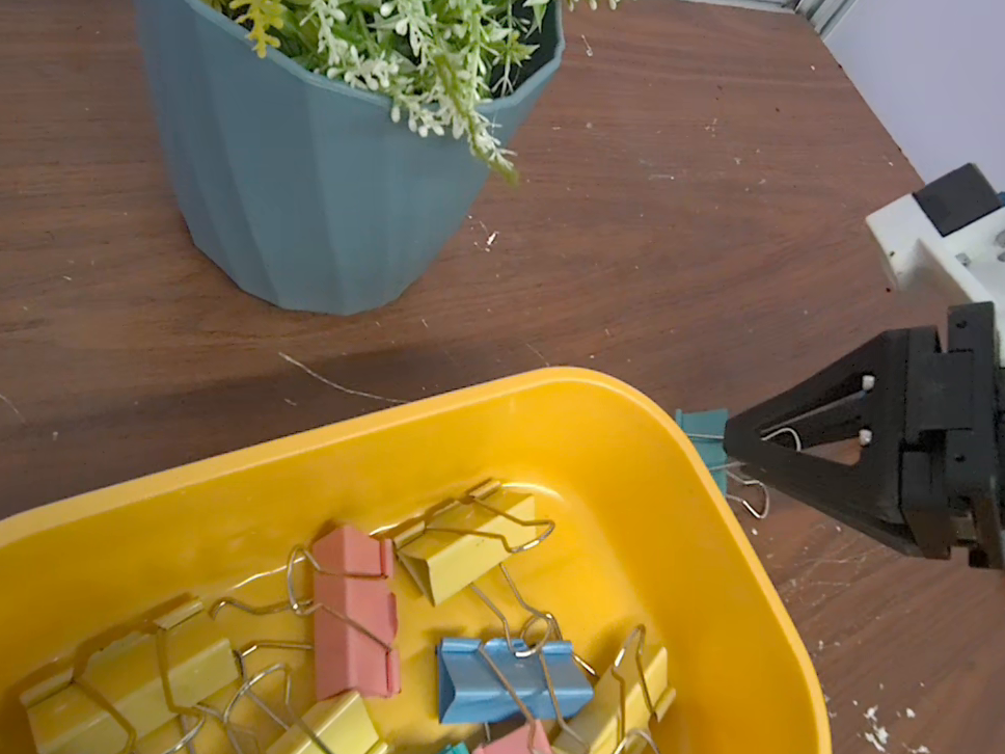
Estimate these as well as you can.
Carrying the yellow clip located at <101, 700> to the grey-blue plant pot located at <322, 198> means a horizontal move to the right in the frame.
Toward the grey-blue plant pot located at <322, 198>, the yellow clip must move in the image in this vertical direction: up.
